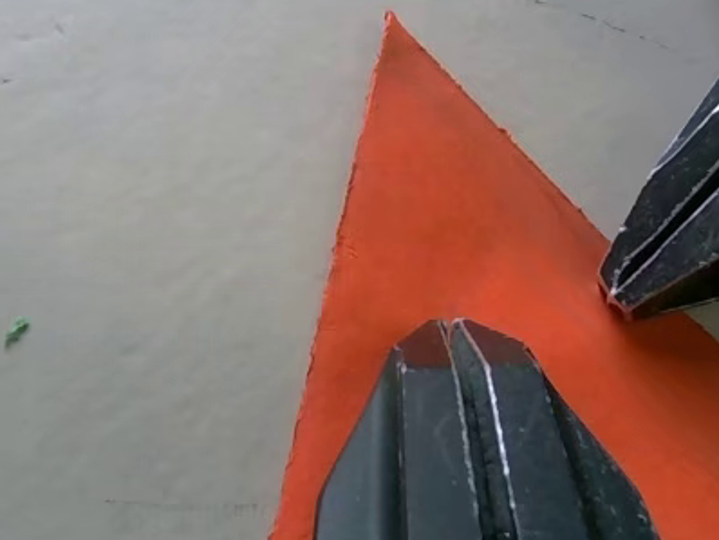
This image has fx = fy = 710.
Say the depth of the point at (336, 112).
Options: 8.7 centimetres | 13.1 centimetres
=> 13.1 centimetres
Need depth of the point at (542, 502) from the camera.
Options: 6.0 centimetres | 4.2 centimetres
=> 6.0 centimetres
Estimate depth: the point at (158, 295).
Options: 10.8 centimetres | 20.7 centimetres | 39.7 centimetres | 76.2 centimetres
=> 10.8 centimetres
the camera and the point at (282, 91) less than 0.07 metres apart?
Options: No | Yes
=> No
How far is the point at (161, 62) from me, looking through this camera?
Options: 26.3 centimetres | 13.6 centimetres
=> 13.6 centimetres
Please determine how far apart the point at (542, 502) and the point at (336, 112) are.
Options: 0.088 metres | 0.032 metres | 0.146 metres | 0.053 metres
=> 0.088 metres
